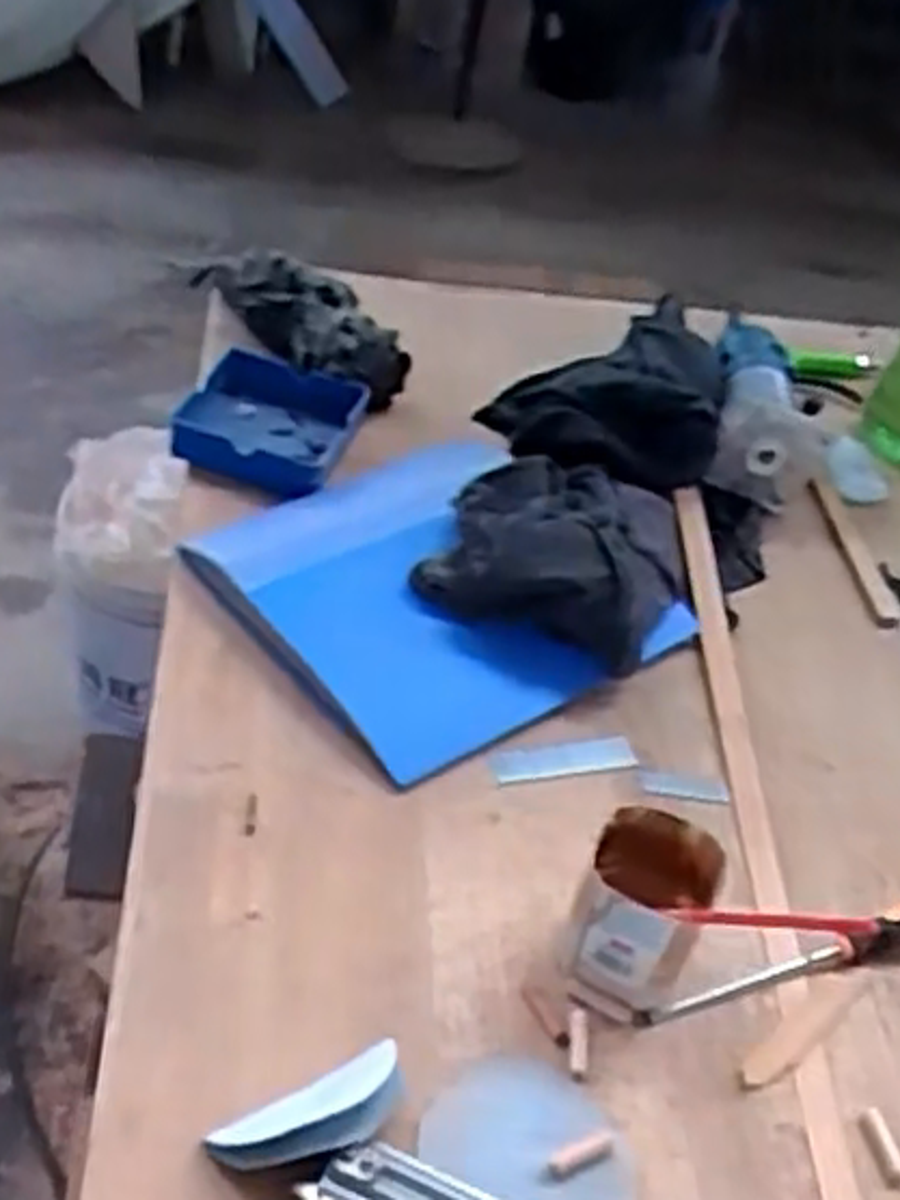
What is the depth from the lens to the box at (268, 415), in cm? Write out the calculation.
Edge pixels: (187, 396), (343, 451)
Physical span across the view ≈ 14.5 cm
Span in pixels = √((343 - 187)² + (451 - 396)²) = 165 px
Focal length ≈ 1300 px
Depth = focal length × physical span / span in pixels = 1300 × 14.5 / 165 = 114.2 cm
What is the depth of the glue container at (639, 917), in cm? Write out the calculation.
Edge pixels: (681, 816), (595, 1010)
Physical span across the view ≈ 12.7 cm
Span in pixels = √((681 - 595)² + (1010 - 816)²) = 212 px
Depth = focal length × physical span / span in pixels = 1300 × 12.7 / 212 = 77.9 cm
